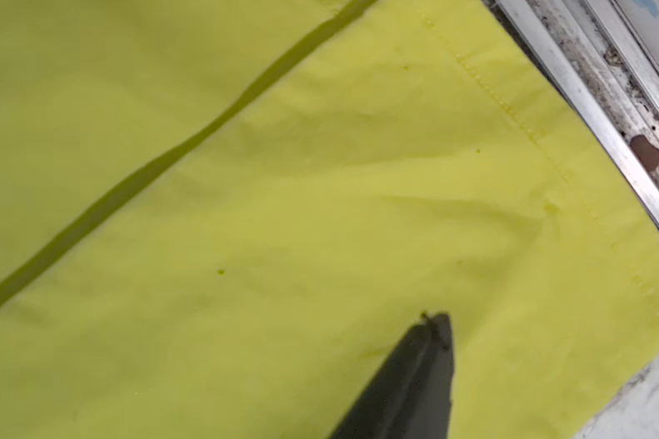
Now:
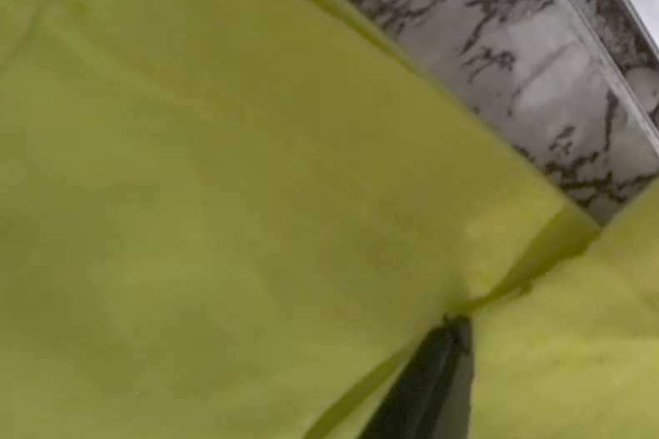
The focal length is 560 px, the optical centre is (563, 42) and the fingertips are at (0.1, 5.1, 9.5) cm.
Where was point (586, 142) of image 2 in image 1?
out of view
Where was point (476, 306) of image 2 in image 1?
[336, 27]
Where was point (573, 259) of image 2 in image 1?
out of view
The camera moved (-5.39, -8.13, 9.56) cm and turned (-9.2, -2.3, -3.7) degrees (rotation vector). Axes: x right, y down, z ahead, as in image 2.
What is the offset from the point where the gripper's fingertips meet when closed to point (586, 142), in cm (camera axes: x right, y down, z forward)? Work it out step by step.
Same point in image 1: out of view, so can't triangulate
Estimated depth ≈ 9.8 cm
Right of the camera ≈ 0.4 cm
Down from the camera ≈ 1.6 cm
Offset = (right, down, depth) − fingertips = (0.4, 1.6, 9.8) − (0.1, 5.1, 9.5) = (0.3, -3.5, 0.3) cm
Between the fingers? no
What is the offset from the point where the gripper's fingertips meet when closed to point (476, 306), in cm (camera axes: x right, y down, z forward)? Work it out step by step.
Same point in image 1: (336, 27)
Lens distortion: small
With the camera's turn undone = (336, 27) rotated by (9.2, 2.3, 3.7) degrees = (362, -77)
Parallax in y = -77 − 306 = -383 px
Pixels from centre = -77 − 42 = -119 px
Depth = (focal length × move down − pixels from centre × move ahead) ÷ parallax = (560 × (-8.13) − (-119) × 9.56) ÷ (-383) = (-4552.8 − (-1137.64)) ÷ (-383) = -3415.16 ÷ (-383) = 8.9 cm
Right of the camera ≈ -1.4 cm
Down from the camera ≈ 3.9 cm
Offset = (right, down, depth) − fingertips = (-1.4, 3.9, 8.9) − (0.1, 5.1, 9.5) = (-1.5, -1.2, -0.6) cm
Between the fingers? maybe
